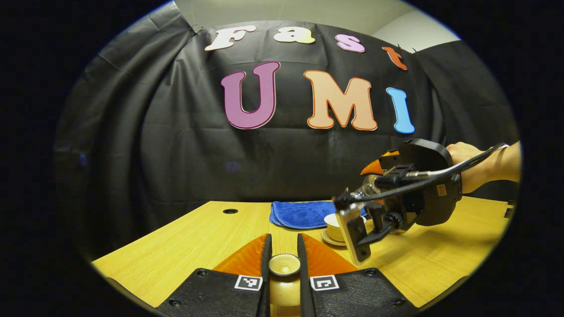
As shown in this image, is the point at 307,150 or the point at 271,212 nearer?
the point at 271,212

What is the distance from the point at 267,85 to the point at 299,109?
0.565 ft

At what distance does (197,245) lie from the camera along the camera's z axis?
9.46 inches

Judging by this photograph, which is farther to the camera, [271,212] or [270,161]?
[270,161]

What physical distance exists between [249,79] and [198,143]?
1.286 ft

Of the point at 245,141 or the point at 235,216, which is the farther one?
the point at 245,141

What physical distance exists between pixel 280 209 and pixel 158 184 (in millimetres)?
581

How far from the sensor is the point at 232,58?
2.068 ft

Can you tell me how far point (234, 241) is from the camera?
28.2 cm

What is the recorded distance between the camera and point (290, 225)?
0.358 metres

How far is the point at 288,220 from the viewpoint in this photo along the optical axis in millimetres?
378

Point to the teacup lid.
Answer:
(284,264)

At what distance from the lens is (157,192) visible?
55.4cm

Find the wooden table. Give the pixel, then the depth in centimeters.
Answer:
[192,243], 24.8 centimeters

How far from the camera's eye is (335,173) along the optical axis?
62.9 cm

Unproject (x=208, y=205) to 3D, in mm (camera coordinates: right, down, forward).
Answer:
(-296, 210, 560)

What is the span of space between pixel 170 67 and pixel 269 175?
93.8 centimetres

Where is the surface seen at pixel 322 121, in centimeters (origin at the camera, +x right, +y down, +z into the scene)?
(16.4, -17.4, 61.7)

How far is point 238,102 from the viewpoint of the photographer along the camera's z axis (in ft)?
2.015
